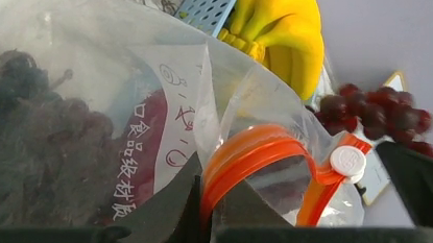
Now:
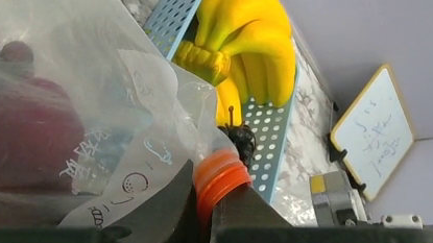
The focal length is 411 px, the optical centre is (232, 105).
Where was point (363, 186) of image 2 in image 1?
[363, 189]
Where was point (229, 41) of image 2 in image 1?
[264, 32]
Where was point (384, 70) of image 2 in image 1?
[397, 77]
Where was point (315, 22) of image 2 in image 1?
[334, 22]
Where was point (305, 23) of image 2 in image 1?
[324, 22]
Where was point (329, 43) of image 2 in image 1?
[345, 44]
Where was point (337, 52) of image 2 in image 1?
[352, 55]
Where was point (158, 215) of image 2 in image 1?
on the gripper
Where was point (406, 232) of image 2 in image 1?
on the gripper
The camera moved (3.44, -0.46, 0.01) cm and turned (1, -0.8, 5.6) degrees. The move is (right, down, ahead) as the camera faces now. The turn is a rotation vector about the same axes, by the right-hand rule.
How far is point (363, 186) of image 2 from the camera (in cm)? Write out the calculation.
In image 1: (363, 189)
Lens distortion: small
With the camera's turn undone = (363, 189) rotated by (-1, 0.8, -5.6) degrees = (378, 183)
Shift in x = 378 − 363 = 15 px
Pixels from centre = 378 − 232 = 146 px
Depth = (focal length × move right − pixels from centre × move ahead) ÷ shift = (411 × 3.44 − 146 × 0.01) ÷ 15 = (1413.84 − 1.46) ÷ 15 = 1412.38 ÷ 15 = 94.2 cm
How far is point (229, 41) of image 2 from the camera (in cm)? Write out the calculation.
In image 1: (264, 32)
Lens distortion: small
With the camera's turn undone = (264, 32) rotated by (-1, 0.8, -5.6) degrees = (263, 36)
Shift in x = 263 − 229 = 34 px
Pixels from centre = 263 − 232 = 31 px
Depth = (focal length × move right − pixels from centre × move ahead) ÷ shift = (411 × 3.44 − 31 × 0.01) ÷ 34 = (1413.84 − 0.31) ÷ 34 = 1413.53 ÷ 34 = 41.6 cm
